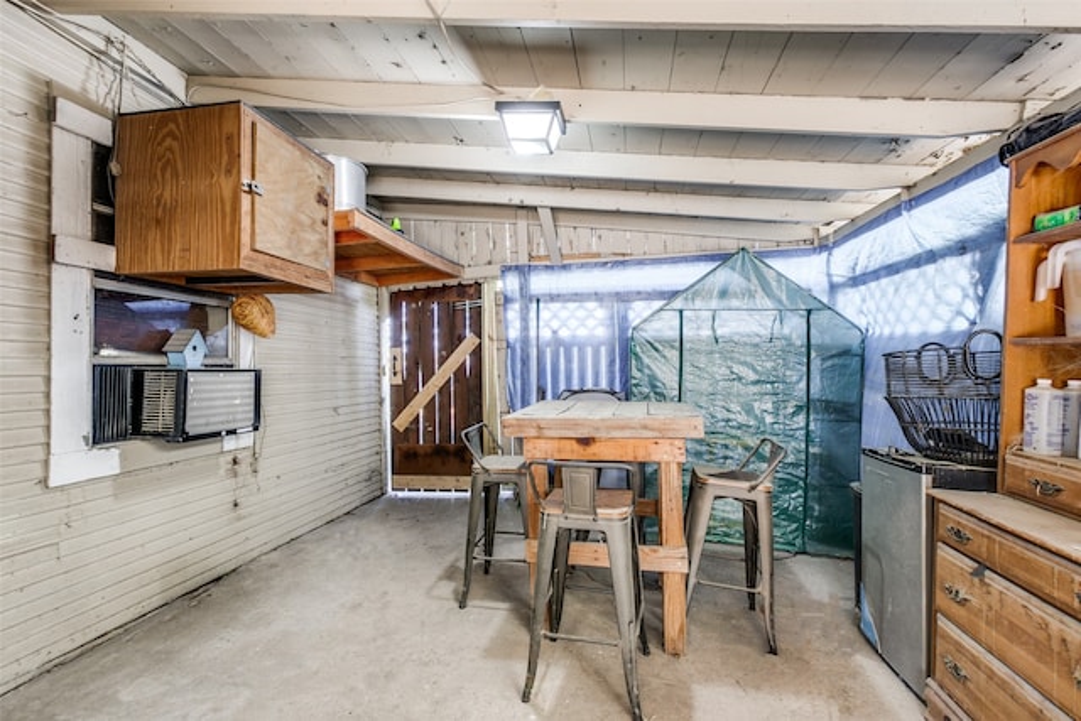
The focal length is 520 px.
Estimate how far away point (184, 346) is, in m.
2.662
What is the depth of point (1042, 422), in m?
1.685
